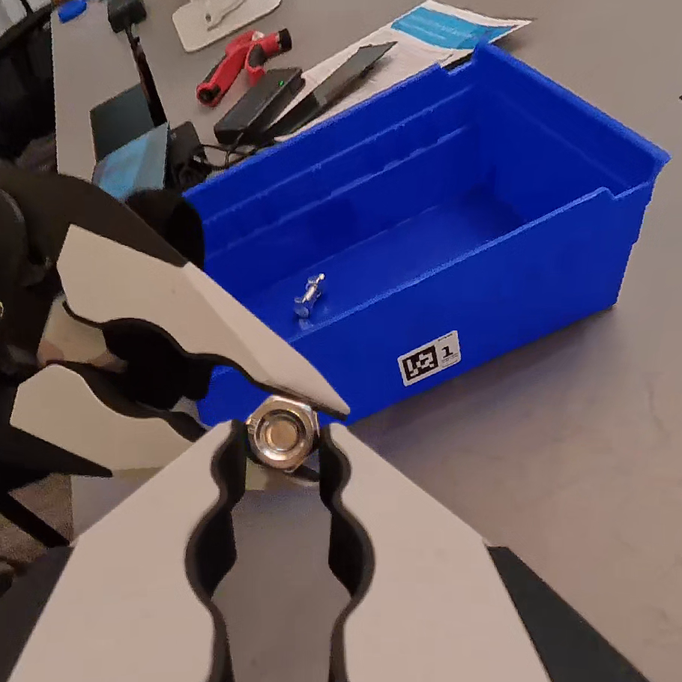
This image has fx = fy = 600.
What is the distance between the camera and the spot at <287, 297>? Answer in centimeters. 54.1 cm.
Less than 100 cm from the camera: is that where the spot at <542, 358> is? yes
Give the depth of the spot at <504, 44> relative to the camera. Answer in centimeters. Roughly 76.0 cm.
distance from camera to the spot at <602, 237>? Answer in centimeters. The spot at <602, 237> sits about 38.6 cm away.
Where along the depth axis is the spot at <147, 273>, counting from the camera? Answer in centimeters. Somewhere near 18.7 cm.
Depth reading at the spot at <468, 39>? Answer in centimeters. Its depth is about 78.8 cm.
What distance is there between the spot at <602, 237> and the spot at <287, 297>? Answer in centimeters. Approximately 25.1 cm.
